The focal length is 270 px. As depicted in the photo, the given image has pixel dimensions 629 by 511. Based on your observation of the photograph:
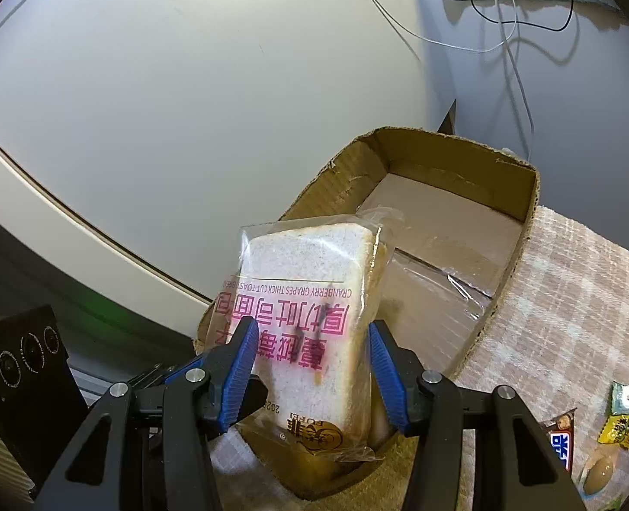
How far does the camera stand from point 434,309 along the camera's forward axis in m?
0.179

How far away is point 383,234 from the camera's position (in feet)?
0.391

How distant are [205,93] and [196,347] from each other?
0.686 feet

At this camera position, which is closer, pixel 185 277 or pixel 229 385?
pixel 229 385

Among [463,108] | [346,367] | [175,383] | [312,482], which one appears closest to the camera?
[175,383]

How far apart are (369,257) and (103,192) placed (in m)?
0.188

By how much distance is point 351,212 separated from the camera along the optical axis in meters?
0.258

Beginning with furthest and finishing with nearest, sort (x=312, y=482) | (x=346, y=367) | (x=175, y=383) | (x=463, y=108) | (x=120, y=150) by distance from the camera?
(x=463, y=108)
(x=120, y=150)
(x=312, y=482)
(x=346, y=367)
(x=175, y=383)

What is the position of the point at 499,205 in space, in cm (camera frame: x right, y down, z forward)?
(15.6, -4.2, 18.3)

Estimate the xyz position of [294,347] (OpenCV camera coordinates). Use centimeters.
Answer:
(-0.9, 4.0, 11.2)

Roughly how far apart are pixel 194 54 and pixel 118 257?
17.3cm

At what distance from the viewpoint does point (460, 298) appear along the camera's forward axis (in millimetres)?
173

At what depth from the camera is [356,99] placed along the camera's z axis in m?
0.289

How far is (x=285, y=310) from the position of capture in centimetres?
12.1

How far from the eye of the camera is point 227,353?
0.287 feet

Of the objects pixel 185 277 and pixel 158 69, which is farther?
pixel 185 277

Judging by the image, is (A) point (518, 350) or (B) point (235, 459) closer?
(A) point (518, 350)

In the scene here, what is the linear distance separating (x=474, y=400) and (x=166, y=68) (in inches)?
10.31

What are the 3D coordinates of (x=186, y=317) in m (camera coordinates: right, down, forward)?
(-0.119, 0.058, 0.223)

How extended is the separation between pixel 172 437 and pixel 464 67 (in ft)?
2.185

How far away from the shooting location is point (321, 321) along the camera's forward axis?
11.0cm

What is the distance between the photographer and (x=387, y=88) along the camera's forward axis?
31.8 cm

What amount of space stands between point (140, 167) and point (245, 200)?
0.343ft
